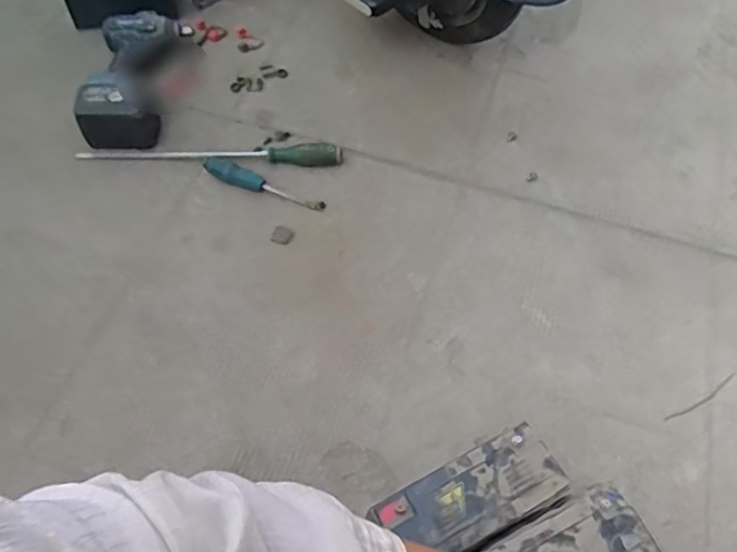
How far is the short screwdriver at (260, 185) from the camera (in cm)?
95.0
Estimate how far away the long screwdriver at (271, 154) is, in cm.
96.7
